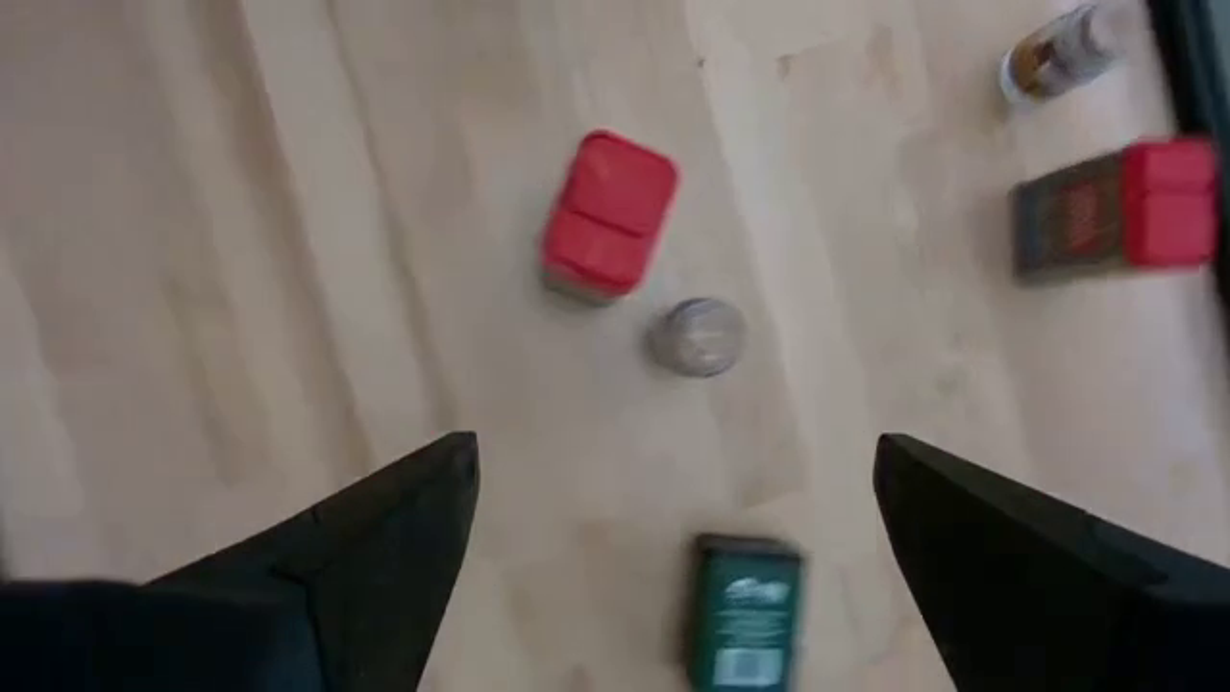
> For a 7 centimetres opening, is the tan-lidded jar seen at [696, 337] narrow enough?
yep
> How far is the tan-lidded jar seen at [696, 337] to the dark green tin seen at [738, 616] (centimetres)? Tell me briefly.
Around 15.1 centimetres.
